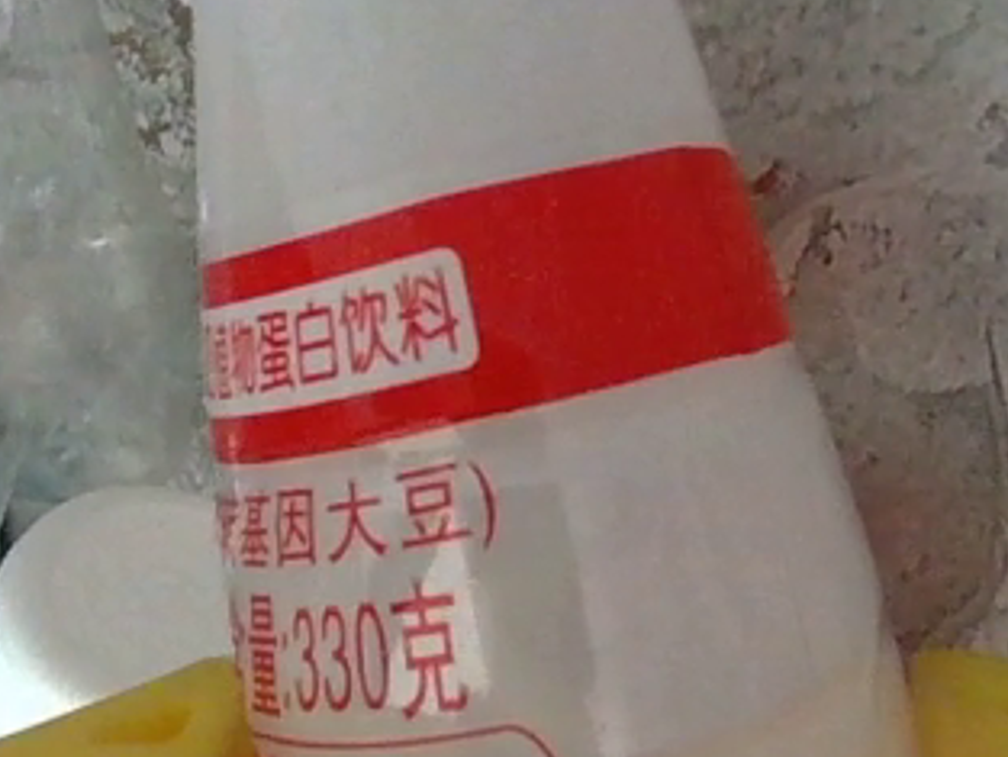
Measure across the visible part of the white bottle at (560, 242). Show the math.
Actual size ≈ 3.6 cm
Opposite edges: (204, 287), (753, 218)
Size in the image = √((753 − 204)² + (287 − 218)²) = 553 px
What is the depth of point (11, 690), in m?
0.114
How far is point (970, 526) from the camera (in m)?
0.108
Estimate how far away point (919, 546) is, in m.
0.111
